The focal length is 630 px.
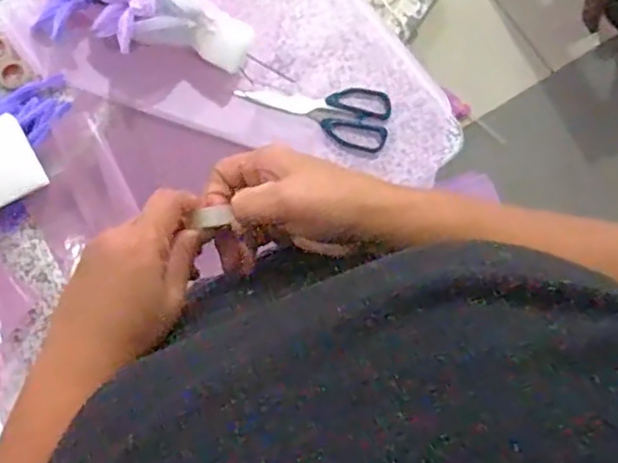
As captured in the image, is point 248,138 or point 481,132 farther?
point 481,132

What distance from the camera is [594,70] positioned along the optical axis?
158.9 cm

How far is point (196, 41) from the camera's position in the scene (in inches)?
27.20

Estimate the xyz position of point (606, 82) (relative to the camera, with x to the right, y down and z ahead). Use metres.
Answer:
(0.674, -0.357, 1.601)

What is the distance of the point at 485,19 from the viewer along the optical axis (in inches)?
62.64

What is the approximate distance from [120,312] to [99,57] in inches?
17.84

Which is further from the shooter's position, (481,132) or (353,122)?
(481,132)

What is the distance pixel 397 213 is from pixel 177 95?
16.81 inches

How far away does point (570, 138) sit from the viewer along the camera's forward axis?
5.217 feet

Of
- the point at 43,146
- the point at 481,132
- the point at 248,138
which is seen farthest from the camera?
the point at 481,132

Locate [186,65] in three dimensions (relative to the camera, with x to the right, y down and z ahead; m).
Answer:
(-0.147, -0.200, 0.734)

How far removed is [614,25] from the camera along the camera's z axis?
1575mm

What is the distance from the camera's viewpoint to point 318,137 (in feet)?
2.444

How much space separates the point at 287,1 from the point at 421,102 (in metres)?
0.204

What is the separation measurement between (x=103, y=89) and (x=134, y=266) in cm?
41.8

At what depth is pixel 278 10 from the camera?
765 mm

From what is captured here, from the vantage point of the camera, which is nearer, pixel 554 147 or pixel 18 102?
pixel 18 102

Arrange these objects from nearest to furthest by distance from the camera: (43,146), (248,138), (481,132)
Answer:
(43,146), (248,138), (481,132)

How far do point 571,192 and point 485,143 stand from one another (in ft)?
0.725

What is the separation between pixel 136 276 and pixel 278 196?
0.311ft

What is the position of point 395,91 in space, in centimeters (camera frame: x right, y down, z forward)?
(9.9, -16.9, 77.5)

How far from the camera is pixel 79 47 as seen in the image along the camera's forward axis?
701 mm

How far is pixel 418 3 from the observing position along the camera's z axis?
4.926 feet
